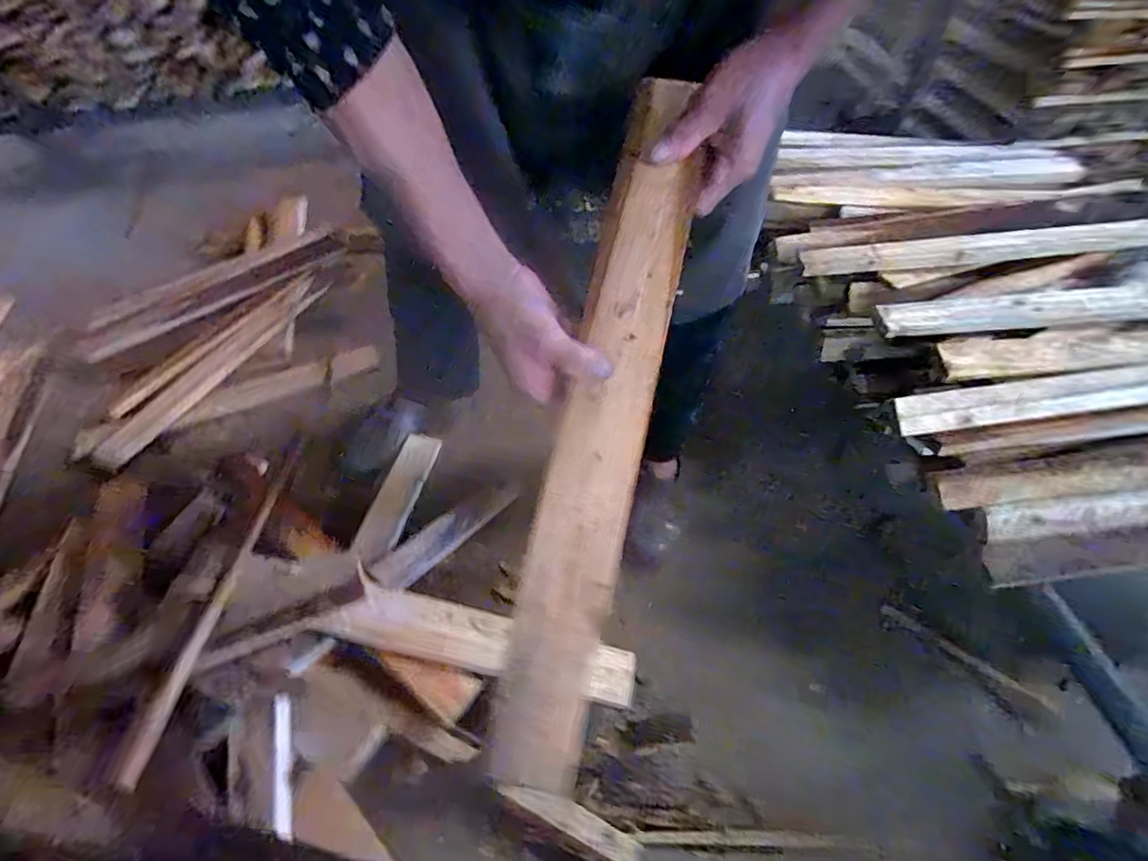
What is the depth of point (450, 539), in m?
0.71
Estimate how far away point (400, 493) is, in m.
0.75
